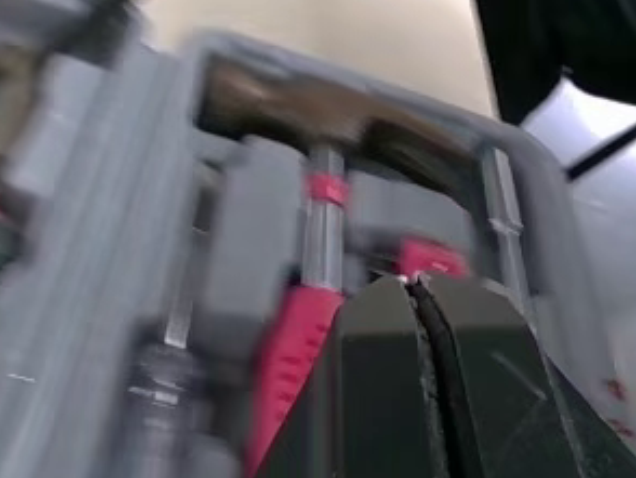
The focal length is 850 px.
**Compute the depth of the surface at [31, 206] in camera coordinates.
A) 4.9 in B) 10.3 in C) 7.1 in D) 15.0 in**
C

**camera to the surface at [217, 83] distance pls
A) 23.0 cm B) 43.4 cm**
A

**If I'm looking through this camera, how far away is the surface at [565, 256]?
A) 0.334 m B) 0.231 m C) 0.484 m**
B

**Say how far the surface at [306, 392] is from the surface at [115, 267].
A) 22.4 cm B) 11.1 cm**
B

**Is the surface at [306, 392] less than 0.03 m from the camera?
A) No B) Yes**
A

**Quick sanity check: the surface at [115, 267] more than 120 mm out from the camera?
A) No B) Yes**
B

